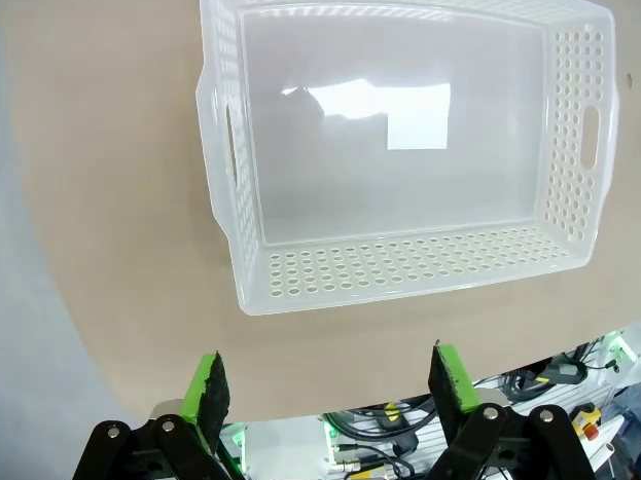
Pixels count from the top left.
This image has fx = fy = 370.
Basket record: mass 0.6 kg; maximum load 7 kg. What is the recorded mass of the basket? The recorded mass of the basket is 0.6 kg.
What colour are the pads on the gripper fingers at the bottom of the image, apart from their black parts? The pads are bright green.
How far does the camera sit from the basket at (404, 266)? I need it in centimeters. 26.9
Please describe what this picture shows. The picture shows an empty white, translucent plastic basket with perforated sides on a tan surface, with two black and green gripper fingers in the foreground and cables and equipment beyond the edge of the surface.
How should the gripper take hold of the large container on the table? It should grasp the container firmly by its rim or by one of the handle openings in its shorter sides, and keep it level while lifting.
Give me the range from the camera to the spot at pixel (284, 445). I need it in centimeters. 50.0
